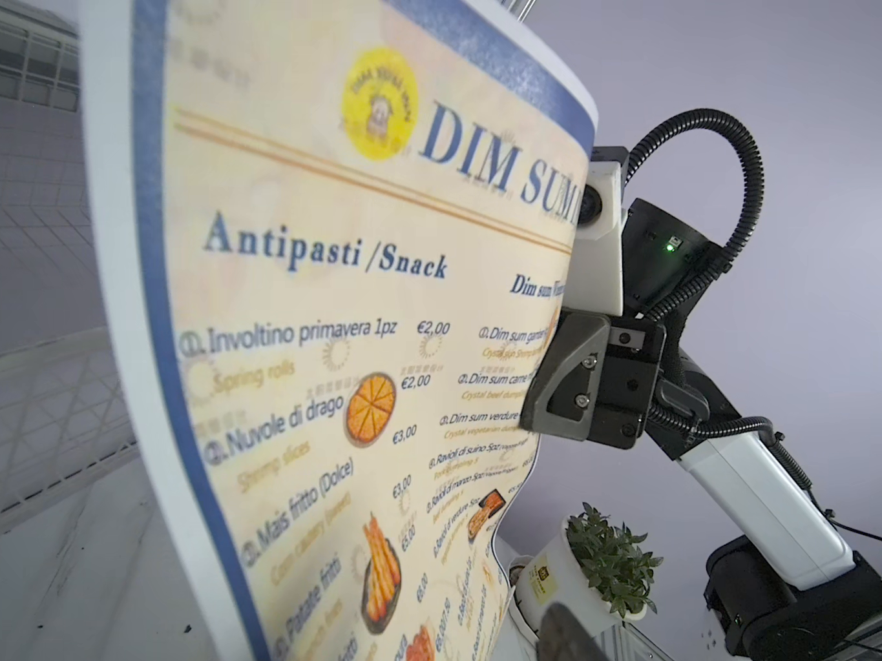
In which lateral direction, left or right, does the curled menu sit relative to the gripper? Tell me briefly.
Left, that's it.
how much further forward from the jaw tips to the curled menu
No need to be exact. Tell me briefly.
About 22 millimeters along the axis.
